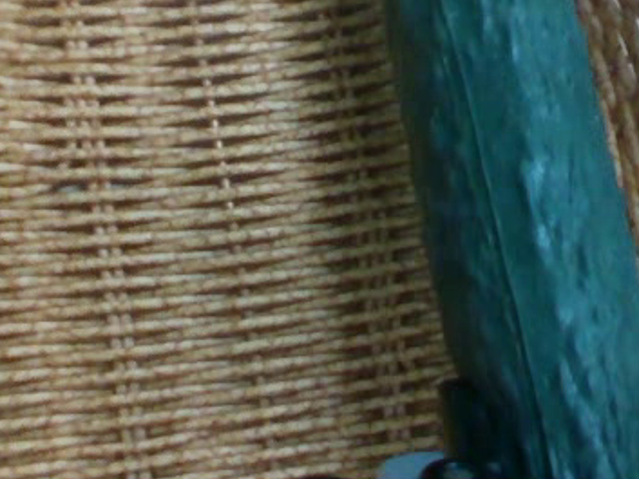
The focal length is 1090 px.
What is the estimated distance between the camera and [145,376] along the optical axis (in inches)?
9.89

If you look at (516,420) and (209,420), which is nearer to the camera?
(516,420)

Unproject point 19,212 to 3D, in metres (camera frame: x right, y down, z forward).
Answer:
(-0.069, -0.006, 0.258)

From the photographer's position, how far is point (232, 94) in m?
0.26

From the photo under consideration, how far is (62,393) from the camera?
25.1 centimetres

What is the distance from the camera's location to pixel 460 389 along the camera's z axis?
0.526ft

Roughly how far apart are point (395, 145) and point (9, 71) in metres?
0.09

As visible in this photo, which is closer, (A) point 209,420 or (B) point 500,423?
(B) point 500,423

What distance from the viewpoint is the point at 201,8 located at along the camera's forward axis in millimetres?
266

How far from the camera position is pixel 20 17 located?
266 millimetres

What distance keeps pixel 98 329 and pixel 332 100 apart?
77 millimetres

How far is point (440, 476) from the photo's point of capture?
13.3cm

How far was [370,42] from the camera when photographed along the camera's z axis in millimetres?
265

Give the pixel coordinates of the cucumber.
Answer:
[529,230]

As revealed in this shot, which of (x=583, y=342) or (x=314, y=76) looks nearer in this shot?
(x=583, y=342)

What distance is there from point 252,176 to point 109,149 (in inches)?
1.32

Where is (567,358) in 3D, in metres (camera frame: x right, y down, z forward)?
(0.035, 0.017, 0.151)

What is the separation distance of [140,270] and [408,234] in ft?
0.21
